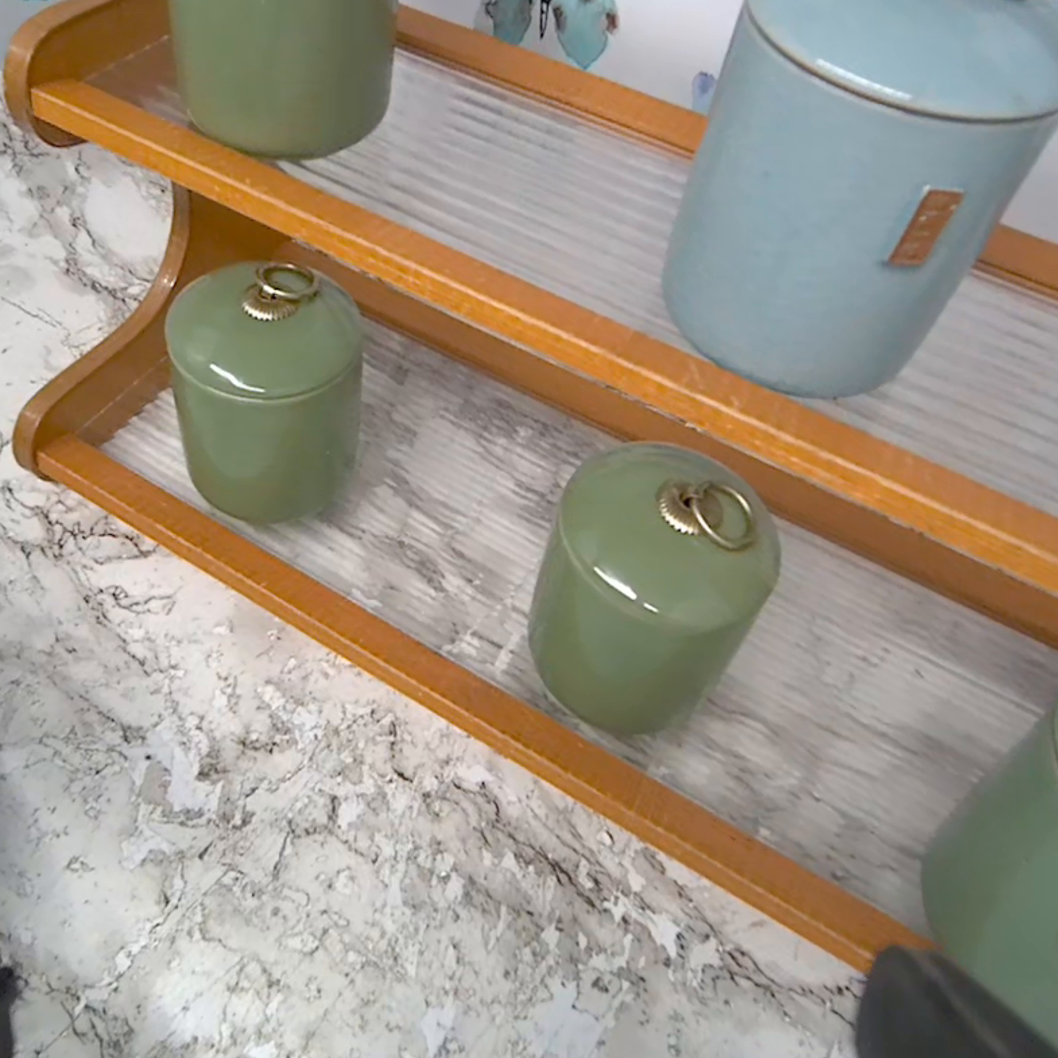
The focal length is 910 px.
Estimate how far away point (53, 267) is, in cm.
49.7
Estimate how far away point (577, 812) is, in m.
0.335
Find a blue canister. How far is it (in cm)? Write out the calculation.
Location: (907, 68)
Opposite edges: (723, 68), (990, 233)
Size in pixels = sqrt((990 - 723)^2 + (233 - 68)^2) = 314 px
Actual size ≈ 7.3 cm
Depth = focal length * actual size / size in pixels = 910 * 7.3 / 314 = 21.2 cm
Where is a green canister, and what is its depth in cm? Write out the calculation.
Location: (655, 578)
Opposite edges: (553, 534), (741, 644)
Size in pixels = sqrt((741 - 553)^2 + (644 - 534)^2) = 218 px
Actual size ≈ 6.8 cm
Depth = focal length * actual size / size in pixels = 910 * 6.8 / 218 = 28.4 cm
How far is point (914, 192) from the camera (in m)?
0.206
